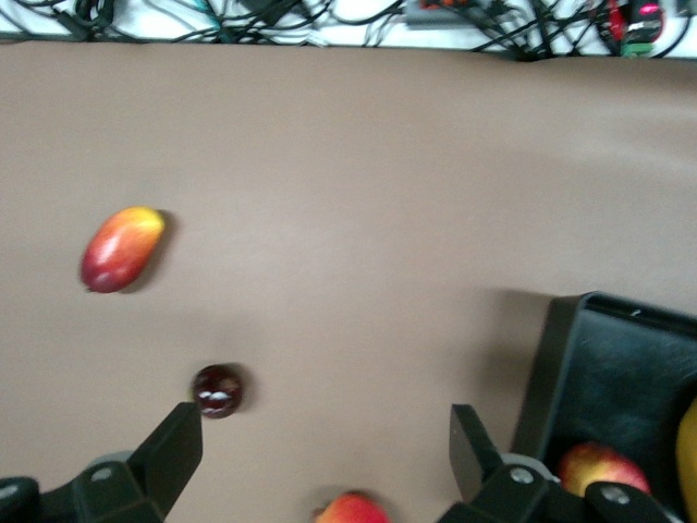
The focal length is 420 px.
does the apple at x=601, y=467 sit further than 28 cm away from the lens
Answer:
yes
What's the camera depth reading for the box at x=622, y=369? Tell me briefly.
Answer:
Roughly 45.0 cm.
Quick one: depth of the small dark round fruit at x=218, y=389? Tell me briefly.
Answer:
The small dark round fruit at x=218, y=389 sits about 46.4 cm away.
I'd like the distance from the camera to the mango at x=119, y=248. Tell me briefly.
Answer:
That's 48.0 cm.
